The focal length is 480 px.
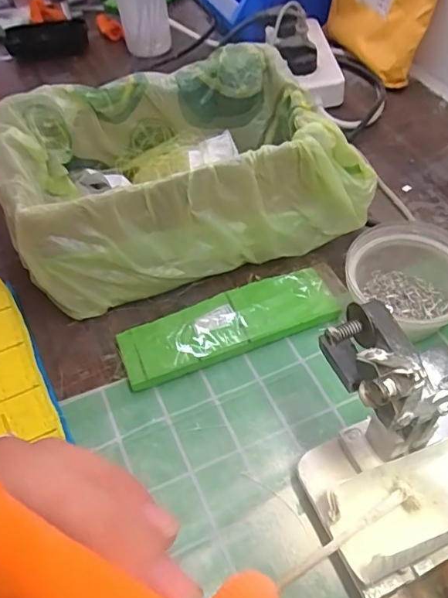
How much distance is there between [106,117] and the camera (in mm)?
443

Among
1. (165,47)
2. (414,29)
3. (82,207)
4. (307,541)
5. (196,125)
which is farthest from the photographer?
(165,47)

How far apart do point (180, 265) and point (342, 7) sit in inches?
18.21

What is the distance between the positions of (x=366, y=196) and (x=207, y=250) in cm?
13.8

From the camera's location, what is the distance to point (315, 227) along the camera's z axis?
42.9cm

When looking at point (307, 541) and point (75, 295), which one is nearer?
point (307, 541)

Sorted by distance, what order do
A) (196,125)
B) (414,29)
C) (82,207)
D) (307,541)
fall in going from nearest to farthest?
(307,541) < (82,207) < (196,125) < (414,29)

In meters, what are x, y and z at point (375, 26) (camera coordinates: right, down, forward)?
(0.184, -0.320, 0.626)

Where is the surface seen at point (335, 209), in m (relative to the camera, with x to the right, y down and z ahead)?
(0.095, -0.073, 0.416)

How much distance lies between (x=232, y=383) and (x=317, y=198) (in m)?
0.170

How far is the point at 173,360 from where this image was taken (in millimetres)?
366

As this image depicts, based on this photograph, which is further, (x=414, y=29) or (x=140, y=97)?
(x=414, y=29)

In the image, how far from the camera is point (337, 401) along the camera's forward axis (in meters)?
0.347

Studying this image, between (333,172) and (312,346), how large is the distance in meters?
0.138

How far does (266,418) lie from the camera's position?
13.49 inches

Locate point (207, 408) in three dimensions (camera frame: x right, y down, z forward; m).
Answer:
(-0.012, 0.083, 0.351)

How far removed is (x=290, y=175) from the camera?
1.299ft

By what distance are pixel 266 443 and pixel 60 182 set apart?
0.294m

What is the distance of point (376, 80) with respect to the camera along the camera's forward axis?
2.031ft

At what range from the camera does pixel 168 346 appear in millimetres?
378

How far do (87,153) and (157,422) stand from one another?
260mm

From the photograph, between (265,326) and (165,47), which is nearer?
(265,326)

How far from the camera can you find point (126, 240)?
392mm
